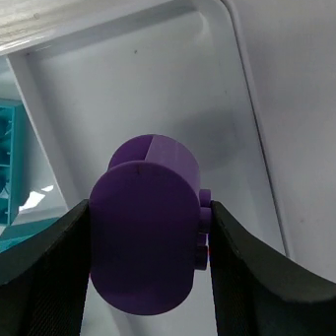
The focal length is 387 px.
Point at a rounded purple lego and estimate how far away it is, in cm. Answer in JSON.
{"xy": [143, 237], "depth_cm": 12.5}
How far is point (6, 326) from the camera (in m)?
0.065
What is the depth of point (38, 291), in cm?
8.1
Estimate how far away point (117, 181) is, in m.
0.121
